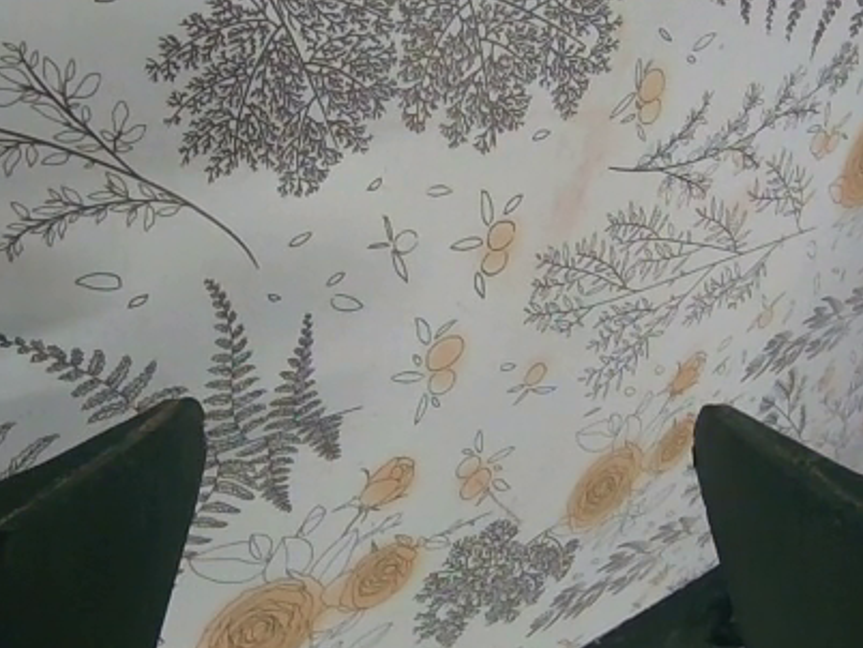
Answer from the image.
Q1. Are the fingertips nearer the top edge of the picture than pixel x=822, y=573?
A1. Yes.

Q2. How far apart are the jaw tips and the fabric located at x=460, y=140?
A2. About 81 millimetres.

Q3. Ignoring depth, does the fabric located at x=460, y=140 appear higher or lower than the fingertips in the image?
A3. Higher.

